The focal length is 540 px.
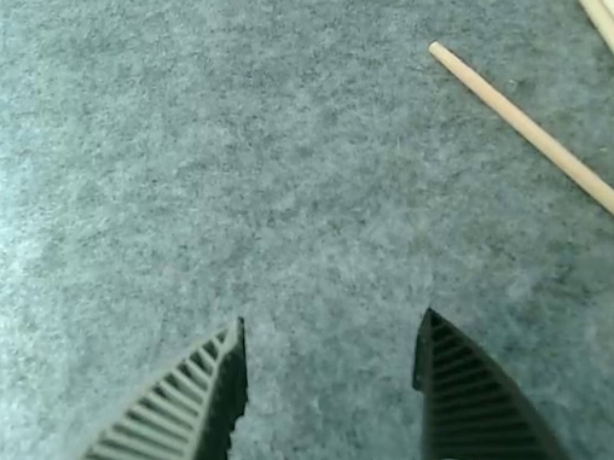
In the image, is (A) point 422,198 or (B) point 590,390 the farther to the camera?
(A) point 422,198

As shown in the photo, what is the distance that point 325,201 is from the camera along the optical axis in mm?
173

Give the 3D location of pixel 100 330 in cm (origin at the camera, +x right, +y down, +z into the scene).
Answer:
(-6.3, 3.1, 16.5)

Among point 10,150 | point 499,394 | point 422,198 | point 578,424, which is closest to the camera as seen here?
point 499,394

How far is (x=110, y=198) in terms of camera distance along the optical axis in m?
0.184

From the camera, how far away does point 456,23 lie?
0.194 metres

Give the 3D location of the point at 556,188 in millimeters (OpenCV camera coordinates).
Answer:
(74, -12, 164)

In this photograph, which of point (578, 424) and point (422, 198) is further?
point (422, 198)

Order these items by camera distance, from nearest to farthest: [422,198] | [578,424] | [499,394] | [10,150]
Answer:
[499,394], [578,424], [422,198], [10,150]

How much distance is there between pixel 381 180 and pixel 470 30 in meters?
0.066

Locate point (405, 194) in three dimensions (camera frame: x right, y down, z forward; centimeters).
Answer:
(3.1, -1.1, 17.0)

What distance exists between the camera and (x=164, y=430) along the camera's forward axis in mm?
90

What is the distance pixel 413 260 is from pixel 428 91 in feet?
0.200

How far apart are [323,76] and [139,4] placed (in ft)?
0.281

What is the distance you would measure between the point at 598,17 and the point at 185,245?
15.5 cm

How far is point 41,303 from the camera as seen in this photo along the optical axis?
0.172 metres

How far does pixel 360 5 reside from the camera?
20.4cm

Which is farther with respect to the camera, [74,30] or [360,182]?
[74,30]

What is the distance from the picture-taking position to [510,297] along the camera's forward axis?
6.01 inches

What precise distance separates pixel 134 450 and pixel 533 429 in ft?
0.209

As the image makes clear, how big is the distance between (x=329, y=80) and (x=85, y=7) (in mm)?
109

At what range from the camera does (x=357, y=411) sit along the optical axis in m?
0.146

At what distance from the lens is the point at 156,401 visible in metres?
0.097
